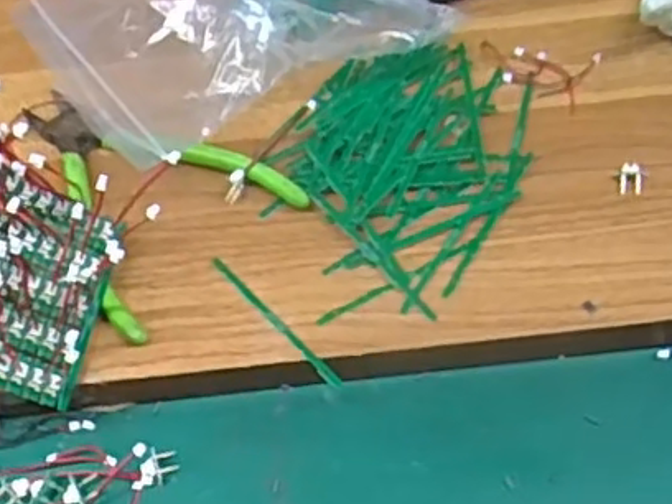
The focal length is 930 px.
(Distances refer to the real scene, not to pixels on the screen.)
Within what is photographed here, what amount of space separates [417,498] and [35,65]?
0.992 feet

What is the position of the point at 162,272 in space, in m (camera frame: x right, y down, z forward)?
(-0.079, 0.010, 0.427)

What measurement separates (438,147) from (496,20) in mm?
94

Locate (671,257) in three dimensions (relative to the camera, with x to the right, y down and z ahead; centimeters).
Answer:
(15.0, 0.3, 41.3)

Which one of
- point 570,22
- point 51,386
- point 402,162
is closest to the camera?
point 51,386

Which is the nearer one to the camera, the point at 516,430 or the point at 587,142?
the point at 516,430

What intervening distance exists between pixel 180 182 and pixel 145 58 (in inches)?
3.06

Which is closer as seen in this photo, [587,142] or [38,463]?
[38,463]

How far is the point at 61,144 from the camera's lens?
462 mm

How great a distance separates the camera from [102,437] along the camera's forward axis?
410 mm

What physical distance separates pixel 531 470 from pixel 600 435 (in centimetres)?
3.4

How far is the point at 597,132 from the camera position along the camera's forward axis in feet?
1.49

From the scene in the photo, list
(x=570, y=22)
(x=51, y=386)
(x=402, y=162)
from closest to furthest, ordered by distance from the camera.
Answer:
(x=51, y=386) → (x=402, y=162) → (x=570, y=22)

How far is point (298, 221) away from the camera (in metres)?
0.43

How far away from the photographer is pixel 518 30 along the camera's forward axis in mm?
490

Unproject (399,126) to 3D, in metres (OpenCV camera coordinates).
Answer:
(0.031, -0.061, 0.454)

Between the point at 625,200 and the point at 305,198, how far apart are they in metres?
0.15

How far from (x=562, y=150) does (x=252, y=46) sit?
0.504 feet

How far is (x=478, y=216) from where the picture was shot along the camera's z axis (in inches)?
16.84

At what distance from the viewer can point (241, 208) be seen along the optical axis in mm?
442

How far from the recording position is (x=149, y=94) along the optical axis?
0.47m

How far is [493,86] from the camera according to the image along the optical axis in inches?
18.49

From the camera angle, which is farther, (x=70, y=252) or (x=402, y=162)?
(x=402, y=162)
